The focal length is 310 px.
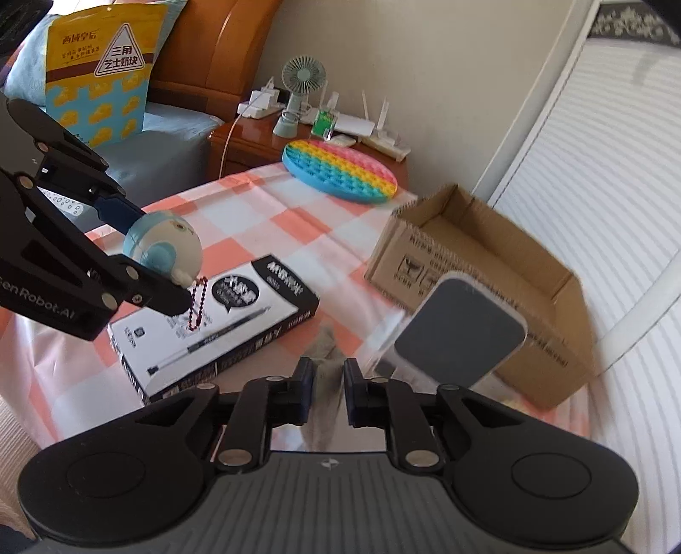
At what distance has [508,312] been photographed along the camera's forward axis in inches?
6.18

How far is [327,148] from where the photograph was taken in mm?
528

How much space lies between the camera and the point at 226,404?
0.09 metres

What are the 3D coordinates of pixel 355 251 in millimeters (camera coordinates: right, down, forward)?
(29, -45, 353)

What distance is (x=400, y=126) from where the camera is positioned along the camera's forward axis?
2.963 feet

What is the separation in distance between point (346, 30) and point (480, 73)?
17.00 inches

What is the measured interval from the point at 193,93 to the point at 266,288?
2.622ft

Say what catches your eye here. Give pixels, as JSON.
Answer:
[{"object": "grey furry soft toy", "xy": [326, 384]}, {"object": "dark red bead chain", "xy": [198, 305]}]

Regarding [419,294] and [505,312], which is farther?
[419,294]

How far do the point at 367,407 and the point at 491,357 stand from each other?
0.387ft

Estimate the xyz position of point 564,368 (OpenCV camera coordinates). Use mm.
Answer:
(217, 70, 227)

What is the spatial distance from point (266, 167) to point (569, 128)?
794 mm

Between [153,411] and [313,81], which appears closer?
[153,411]

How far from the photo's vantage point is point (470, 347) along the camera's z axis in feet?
0.59

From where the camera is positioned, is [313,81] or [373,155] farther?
[373,155]

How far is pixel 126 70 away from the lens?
0.42 meters

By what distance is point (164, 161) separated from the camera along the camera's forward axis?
536 mm

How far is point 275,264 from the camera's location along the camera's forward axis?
0.27m
